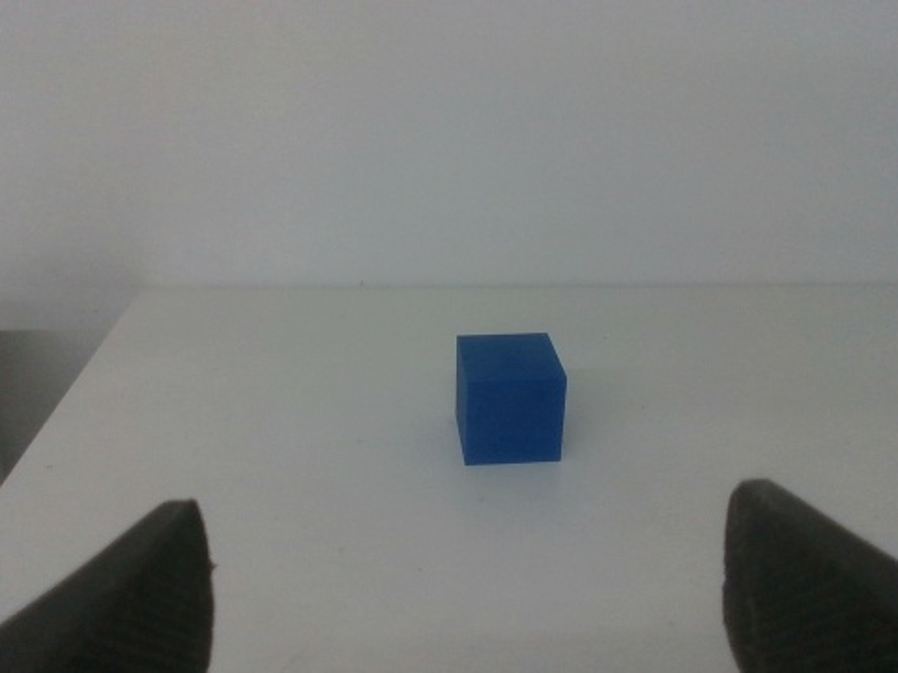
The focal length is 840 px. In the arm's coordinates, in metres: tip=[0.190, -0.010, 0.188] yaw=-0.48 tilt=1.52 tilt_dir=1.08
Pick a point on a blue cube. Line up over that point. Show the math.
Blue cube: pixel (507, 397)
Where the gripper would land: below the picture
Error right in the picture ≈ 0.028 m
Error up in the picture ≈ 0.268 m
Picture right, in the arm's axes = (cos(yaw), sin(yaw)) = (cos(-0.48), sin(-0.48)) = (0.887, -0.462)
Picture up, in the arm's axes = (-sin(yaw), cos(yaw)) = (0.462, 0.887)
Move = error right × picture right + error up × picture up = 0.028 × (0.887, -0.462) + 0.268 × (0.462, 0.887) = (0.149, 0.225) m
Goal = tip + move = (0.190, -0.010) + (0.149, 0.225) = (0.339, 0.215) m
Distance to move = √(0.149² + 0.225²) = 0.270 m
Lined up already (within 0.02 m)? 0.270 ≥ 0.02, so no
